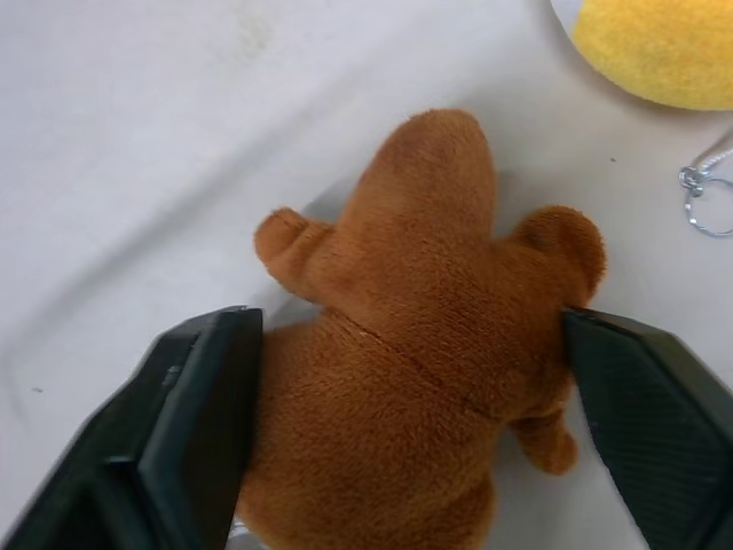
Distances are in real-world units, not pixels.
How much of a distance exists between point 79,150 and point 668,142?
15.9cm

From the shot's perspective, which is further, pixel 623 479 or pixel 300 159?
pixel 300 159

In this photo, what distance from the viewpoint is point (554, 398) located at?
91 mm

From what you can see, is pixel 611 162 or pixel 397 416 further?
pixel 611 162

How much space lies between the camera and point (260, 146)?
12.3 centimetres

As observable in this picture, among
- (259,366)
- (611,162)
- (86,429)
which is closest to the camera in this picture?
(86,429)

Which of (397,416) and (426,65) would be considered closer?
(397,416)

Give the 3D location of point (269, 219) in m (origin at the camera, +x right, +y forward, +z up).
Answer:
(-0.020, 0.099, 0.012)

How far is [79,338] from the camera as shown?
0.364 ft

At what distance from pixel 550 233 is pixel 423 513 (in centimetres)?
6.3

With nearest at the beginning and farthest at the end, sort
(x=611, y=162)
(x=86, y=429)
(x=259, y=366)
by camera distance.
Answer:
(x=86, y=429) → (x=259, y=366) → (x=611, y=162)

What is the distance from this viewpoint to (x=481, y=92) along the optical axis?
0.125 metres

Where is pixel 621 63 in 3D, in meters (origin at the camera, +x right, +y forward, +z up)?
(0.067, 0.115, 0.054)

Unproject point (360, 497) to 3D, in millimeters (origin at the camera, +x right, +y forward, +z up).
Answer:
(0, 74, -36)

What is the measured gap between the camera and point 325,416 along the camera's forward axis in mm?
79

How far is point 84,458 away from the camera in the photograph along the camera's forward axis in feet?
0.186

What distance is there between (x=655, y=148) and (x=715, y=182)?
0.018m

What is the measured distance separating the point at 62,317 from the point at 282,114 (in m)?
0.078

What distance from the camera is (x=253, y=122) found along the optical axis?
0.407 feet

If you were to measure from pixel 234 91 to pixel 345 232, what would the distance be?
63 mm

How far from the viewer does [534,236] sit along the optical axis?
0.100 meters

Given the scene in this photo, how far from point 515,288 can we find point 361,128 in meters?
0.064

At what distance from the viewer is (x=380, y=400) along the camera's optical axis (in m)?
0.078
